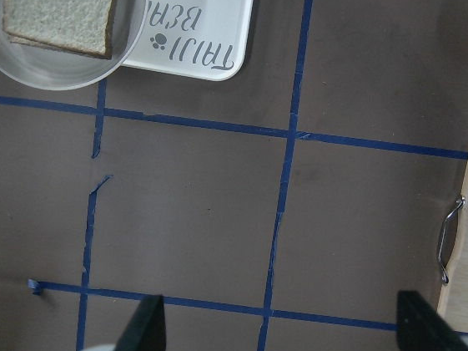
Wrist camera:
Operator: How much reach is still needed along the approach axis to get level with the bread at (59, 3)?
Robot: About 24.0 centimeters.
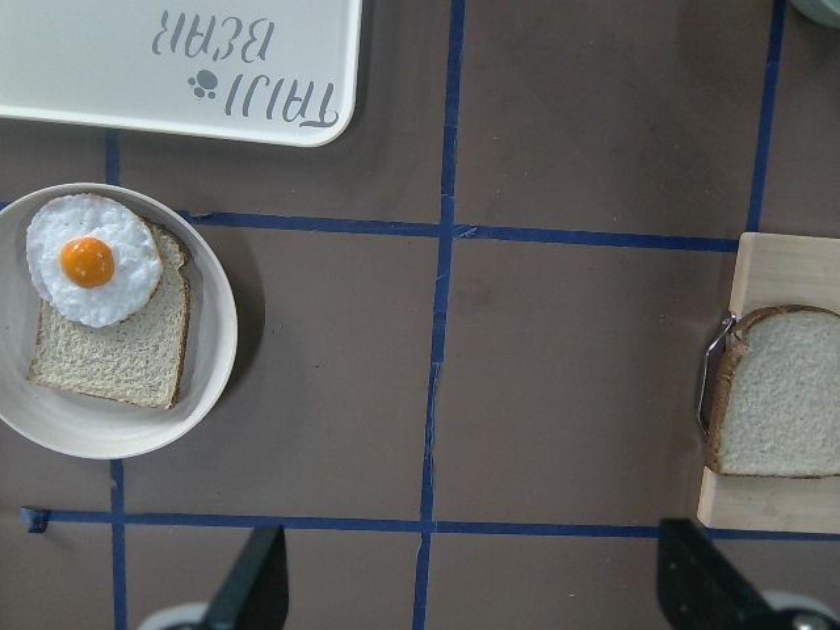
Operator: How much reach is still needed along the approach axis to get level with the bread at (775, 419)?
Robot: About 30.3 centimeters.
